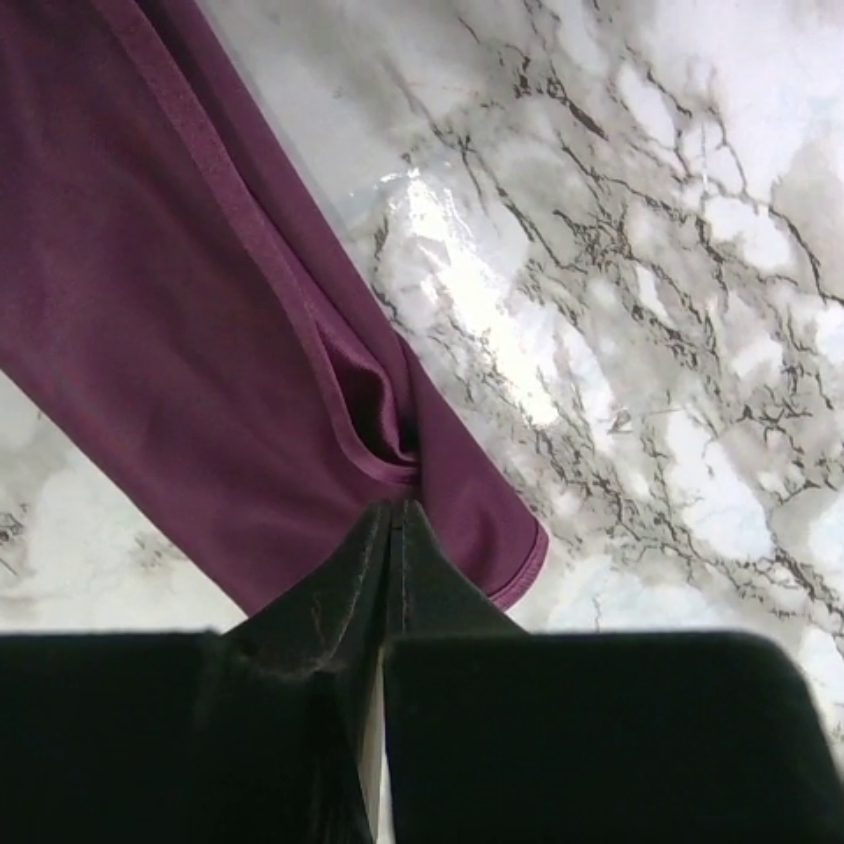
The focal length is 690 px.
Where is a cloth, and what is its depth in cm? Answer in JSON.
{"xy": [71, 166], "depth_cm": 15.1}
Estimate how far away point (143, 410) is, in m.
0.173
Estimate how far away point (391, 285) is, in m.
0.180
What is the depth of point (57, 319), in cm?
16.0
